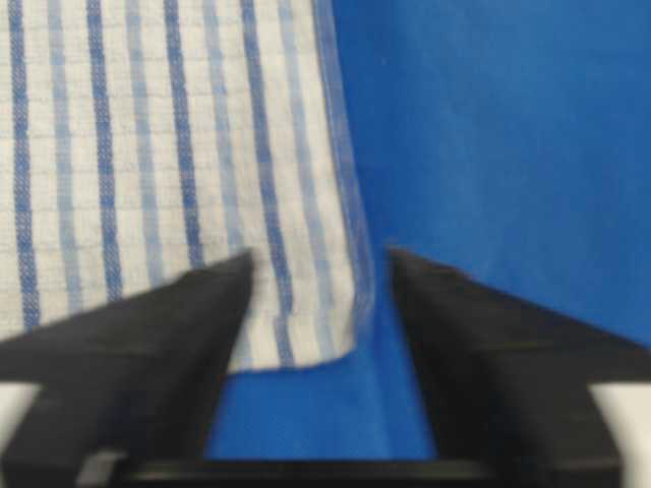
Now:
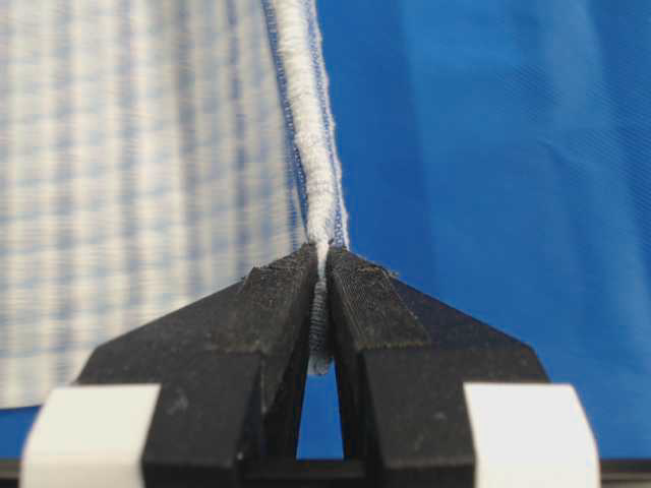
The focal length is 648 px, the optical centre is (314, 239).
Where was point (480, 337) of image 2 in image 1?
on the gripper
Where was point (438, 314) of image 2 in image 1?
on the gripper
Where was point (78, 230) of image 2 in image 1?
out of view
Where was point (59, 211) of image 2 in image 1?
out of view
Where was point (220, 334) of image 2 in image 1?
on the gripper
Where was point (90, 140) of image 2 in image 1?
out of view
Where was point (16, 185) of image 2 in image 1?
out of view
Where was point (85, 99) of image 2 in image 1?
out of view
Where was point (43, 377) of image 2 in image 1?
out of view
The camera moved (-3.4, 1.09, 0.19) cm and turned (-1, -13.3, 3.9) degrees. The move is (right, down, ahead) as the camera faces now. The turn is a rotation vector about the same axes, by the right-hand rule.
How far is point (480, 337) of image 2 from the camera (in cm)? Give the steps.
Same point in image 1: it moves with the camera, so can't triangulate
Depth by eye ≈ 9.5 cm
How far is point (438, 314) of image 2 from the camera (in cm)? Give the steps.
Same point in image 1: it moves with the camera, so can't triangulate
Depth by eye ≈ 10.7 cm
